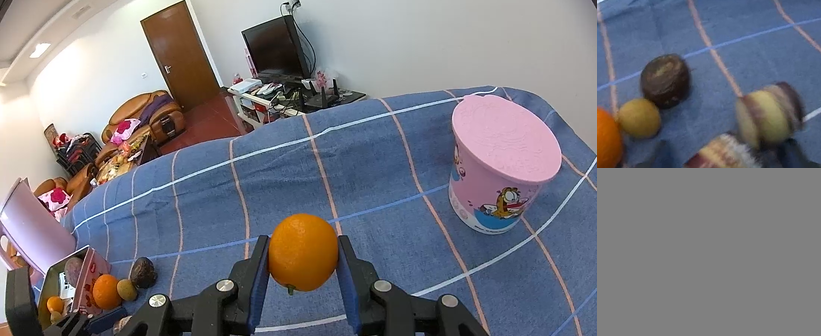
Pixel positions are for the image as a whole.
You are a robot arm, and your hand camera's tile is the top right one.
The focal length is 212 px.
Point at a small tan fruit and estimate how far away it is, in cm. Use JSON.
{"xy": [639, 118], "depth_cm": 11.8}
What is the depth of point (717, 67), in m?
0.165
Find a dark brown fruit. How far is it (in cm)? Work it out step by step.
Location: (665, 81)
Edges: (641, 90), (690, 73)
Span in pixels = √((690 − 641)² + (90 − 73)²) = 52 px
Physical span ≈ 3.5 cm
Depth = focal length × physical span ÷ span in pixels = 212 × 3.5 ÷ 52 = 14.3 cm
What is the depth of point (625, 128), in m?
0.116
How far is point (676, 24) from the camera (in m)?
0.186
